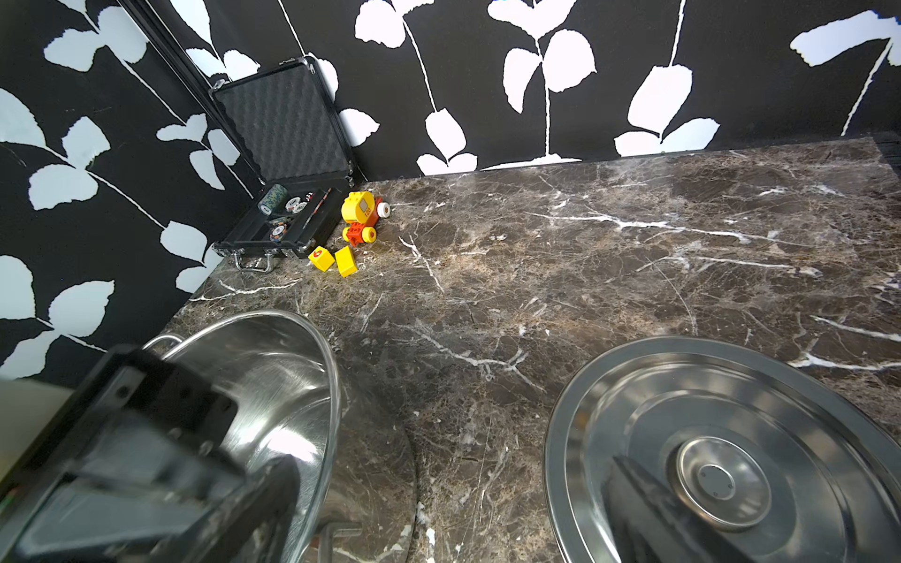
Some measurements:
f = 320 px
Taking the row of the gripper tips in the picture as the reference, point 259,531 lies below it.
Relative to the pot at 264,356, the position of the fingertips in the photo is lower.
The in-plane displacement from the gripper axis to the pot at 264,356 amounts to 178 mm left and 102 mm down.
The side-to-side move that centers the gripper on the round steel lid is 250 mm right.
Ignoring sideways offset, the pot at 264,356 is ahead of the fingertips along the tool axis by 181 mm.
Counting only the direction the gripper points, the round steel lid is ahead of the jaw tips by 103 mm.
